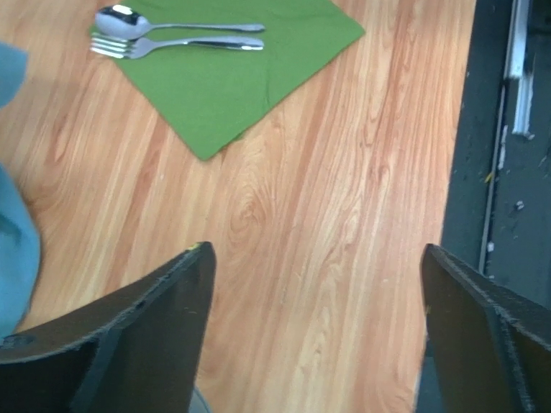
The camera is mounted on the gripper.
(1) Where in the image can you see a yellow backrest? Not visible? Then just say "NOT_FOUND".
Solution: NOT_FOUND
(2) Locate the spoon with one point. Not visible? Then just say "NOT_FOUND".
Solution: (178, 26)
